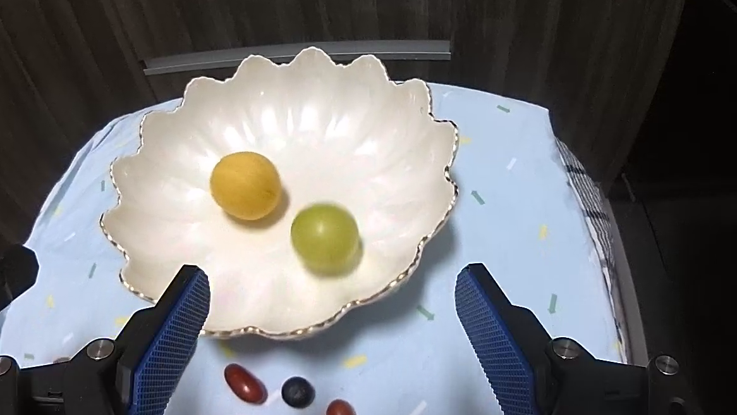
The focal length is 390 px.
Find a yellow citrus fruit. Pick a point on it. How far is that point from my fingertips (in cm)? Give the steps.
Where the fingertips would meet: pixel (334, 271), depth ≈ 12.9 cm
Yellow citrus fruit: pixel (243, 180), depth ≈ 29.6 cm
Ahead = object depth - fingertip depth = 29.6 - 12.9 = 16.7 cm
Right of the fingertips ≈ -6.9 cm
Down from the fingertips ≈ -2.4 cm
Straight-line distance = √(ahead² + right² + down²) = √(16.7² + (-6.9)² + (-2.4)²) = 18.2 cm
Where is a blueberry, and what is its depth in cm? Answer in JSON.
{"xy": [296, 391], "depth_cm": 22.1}
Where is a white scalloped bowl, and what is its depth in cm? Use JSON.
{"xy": [359, 140], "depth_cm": 36.8}
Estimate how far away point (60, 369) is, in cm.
6.3
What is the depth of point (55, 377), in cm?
6.1
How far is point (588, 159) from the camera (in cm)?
71.7
